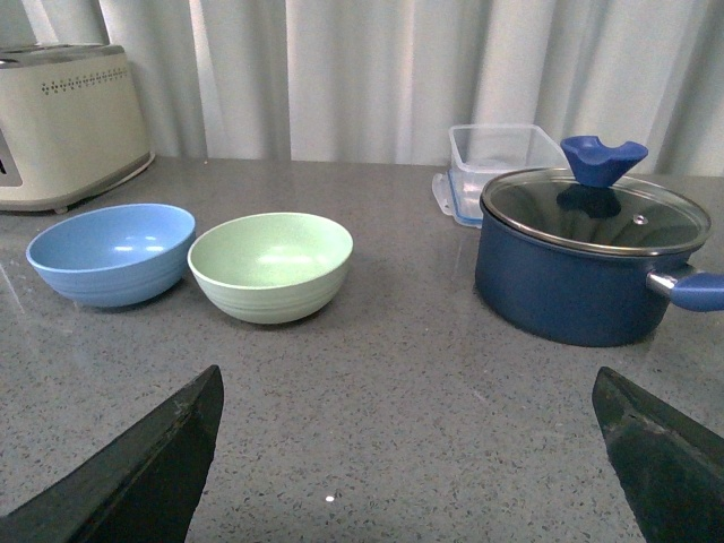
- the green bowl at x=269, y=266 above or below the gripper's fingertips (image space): above
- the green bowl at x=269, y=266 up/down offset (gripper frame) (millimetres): down 138
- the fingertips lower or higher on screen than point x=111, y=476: higher
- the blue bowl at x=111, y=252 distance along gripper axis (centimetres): 32
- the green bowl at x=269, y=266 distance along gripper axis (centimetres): 30
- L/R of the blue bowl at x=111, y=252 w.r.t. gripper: left
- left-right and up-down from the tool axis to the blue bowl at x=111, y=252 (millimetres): left 258, down 131
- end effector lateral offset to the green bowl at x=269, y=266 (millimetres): left 98
